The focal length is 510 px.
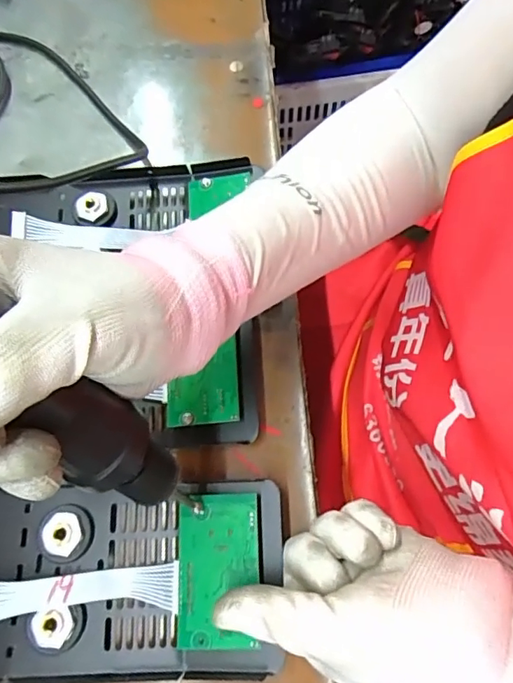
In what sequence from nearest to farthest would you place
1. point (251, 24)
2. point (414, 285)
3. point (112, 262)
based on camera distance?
point (112, 262) → point (414, 285) → point (251, 24)

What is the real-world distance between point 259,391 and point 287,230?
5.02 inches

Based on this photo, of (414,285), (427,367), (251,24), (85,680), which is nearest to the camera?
(85,680)

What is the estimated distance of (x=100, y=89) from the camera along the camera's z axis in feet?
1.343

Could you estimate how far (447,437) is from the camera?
0.956 ft

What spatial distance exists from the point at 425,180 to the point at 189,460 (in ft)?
0.725

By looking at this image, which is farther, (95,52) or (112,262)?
(95,52)

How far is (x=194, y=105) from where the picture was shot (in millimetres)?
408

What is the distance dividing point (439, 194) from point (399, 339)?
0.356ft

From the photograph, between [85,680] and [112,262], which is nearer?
[112,262]

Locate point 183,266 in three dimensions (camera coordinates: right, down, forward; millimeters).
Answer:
(-28, -30, 201)

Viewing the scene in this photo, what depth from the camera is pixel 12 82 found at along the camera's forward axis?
0.423 meters

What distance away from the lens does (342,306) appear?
0.513 metres

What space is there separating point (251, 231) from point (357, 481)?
0.297 metres

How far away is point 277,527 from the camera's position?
0.294m

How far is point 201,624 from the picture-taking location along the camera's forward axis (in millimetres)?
277

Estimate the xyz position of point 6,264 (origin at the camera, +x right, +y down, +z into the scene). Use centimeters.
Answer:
(-8.3, -2.6, 17.1)

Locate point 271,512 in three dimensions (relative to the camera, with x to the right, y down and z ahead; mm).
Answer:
(9, 96, 296)

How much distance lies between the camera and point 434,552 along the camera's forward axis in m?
0.254

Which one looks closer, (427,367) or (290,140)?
(427,367)

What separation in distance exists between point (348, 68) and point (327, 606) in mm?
959

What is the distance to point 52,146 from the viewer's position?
399mm

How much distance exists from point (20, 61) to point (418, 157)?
13.82 inches
